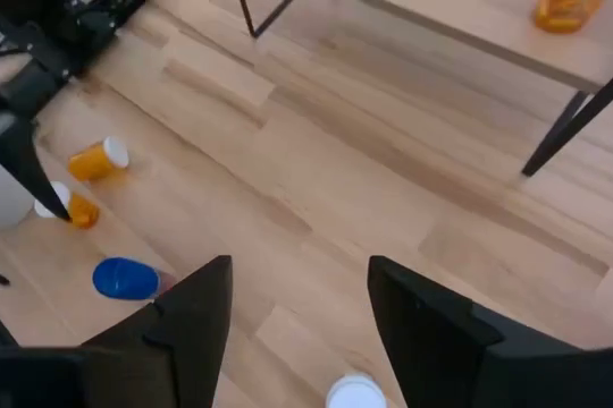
Would tapping the orange bottle near (559, 18) from the right move it closer to the middle of the image?
A. yes B. no
A. yes
From the camera's view, which side of the round white cap near (115, 147) should I push, left or right, to slide it toward the orange bottle near (559, 18)?
A. left B. right
A. left
If the gripper must avoid moving toward the round white cap near (115, 147), should it shift right or left in the camera image?
A. right B. left
A. right
